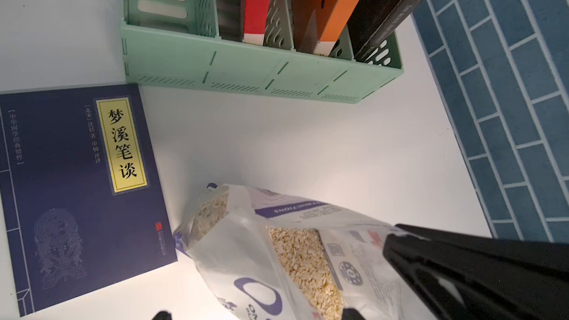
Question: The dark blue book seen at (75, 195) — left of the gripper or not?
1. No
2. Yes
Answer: 2

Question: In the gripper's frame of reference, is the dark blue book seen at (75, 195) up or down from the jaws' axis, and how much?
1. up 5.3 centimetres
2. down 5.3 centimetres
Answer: 2

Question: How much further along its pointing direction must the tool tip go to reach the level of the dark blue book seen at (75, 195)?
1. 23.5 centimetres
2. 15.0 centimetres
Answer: 2

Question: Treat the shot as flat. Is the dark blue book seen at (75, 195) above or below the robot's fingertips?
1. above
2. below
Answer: 1

